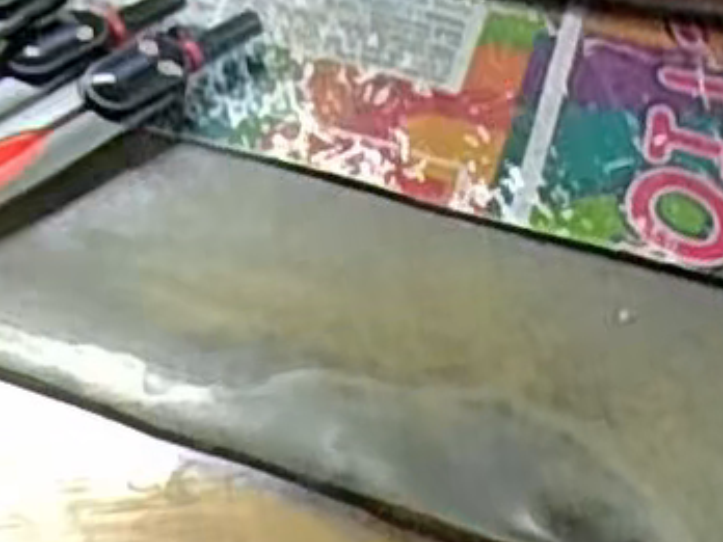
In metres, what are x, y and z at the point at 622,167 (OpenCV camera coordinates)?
(0.053, -0.021, 0.292)

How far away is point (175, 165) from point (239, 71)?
30 mm

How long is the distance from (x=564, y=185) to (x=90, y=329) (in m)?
0.100

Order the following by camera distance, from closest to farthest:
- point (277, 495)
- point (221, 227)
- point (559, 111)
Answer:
point (277, 495) < point (221, 227) < point (559, 111)

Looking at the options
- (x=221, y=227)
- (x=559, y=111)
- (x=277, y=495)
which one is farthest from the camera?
(x=559, y=111)

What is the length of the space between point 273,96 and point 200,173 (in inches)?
1.04

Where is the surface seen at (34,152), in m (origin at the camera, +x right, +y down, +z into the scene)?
(-0.063, -0.023, 0.268)

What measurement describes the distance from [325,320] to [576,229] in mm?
56

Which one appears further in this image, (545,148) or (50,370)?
(545,148)

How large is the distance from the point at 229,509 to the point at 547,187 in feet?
0.323

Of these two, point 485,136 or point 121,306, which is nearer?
point 121,306

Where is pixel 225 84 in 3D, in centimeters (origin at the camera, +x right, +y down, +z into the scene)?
(-2.9, -3.9, 29.6)

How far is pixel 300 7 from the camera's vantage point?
313mm

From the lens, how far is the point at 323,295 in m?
0.263

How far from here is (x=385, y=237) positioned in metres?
0.275

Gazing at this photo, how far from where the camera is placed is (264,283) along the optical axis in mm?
264

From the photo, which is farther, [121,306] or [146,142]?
[146,142]

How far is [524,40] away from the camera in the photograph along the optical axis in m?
0.315

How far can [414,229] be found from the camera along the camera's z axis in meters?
0.277

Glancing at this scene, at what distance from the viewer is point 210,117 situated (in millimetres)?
289

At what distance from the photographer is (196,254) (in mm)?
266

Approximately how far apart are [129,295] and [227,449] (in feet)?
0.124

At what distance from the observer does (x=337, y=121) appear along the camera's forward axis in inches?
11.46
